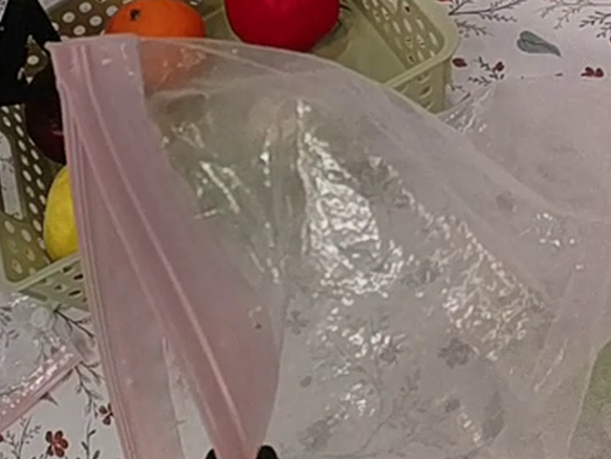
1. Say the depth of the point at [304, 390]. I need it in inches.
12.4 inches.
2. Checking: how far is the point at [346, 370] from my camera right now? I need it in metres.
0.315 metres.
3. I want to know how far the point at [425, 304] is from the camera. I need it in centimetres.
31.6 centimetres.
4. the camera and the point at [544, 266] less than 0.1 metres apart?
No.
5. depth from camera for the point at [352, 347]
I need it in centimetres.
31.8 centimetres.
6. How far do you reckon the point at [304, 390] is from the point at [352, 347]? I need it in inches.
1.4 inches.
